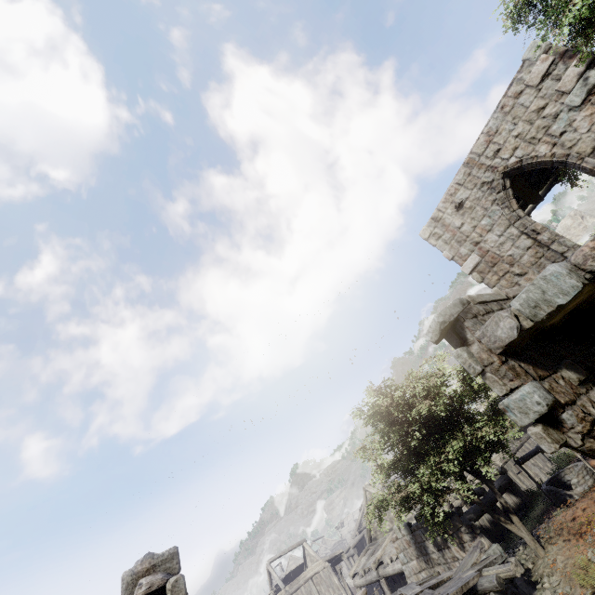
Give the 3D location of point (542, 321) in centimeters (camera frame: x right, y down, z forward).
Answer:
(337, 33, 409)

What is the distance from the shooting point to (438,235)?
36.1 ft

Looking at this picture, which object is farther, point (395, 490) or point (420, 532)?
point (420, 532)

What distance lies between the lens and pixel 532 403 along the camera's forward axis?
388 centimetres

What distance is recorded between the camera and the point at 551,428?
3924mm

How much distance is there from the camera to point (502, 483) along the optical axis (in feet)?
56.3

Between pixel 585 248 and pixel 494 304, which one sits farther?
pixel 494 304

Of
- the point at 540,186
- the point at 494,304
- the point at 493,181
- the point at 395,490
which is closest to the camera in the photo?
the point at 494,304

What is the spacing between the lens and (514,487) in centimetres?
1728

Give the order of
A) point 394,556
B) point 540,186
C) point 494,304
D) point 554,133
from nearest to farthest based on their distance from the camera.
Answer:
point 494,304 < point 554,133 < point 540,186 < point 394,556

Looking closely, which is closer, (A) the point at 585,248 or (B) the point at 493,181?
(A) the point at 585,248

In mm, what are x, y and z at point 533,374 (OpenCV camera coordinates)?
(3416, 1112, 4312)

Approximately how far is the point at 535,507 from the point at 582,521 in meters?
6.75

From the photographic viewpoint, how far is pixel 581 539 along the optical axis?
9359mm

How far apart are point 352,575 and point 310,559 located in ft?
59.5

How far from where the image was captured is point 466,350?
4.69m

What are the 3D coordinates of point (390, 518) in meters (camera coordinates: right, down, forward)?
(6.38, 15.08, 20.31)

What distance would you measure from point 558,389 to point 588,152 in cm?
687

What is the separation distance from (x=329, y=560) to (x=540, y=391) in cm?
3926

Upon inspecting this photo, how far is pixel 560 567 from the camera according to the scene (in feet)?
29.9

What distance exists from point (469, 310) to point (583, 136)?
6.35 metres

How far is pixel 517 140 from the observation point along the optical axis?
862 cm

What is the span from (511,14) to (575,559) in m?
16.1
